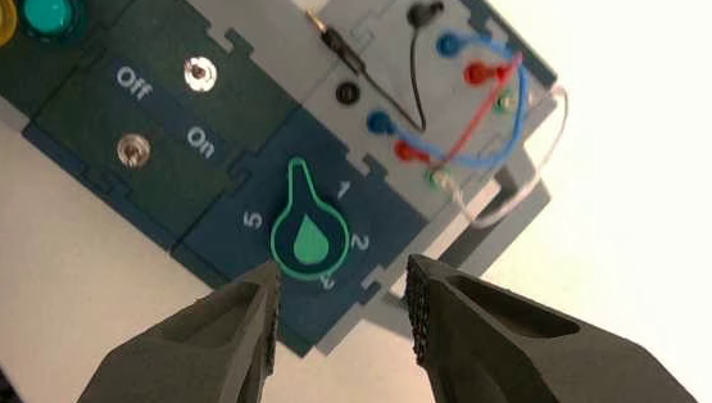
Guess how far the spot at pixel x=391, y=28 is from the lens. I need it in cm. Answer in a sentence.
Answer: That's 29.3 cm.
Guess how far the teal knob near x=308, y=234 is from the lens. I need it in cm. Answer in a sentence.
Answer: That's 28.5 cm.
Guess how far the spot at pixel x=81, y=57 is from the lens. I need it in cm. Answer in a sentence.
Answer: That's 26.6 cm.
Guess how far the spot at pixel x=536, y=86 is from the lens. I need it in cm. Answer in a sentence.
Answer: That's 31.4 cm.
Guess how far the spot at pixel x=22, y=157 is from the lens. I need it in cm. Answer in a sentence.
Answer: That's 34.8 cm.
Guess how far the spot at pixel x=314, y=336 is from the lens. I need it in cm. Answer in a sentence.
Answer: That's 31.9 cm.
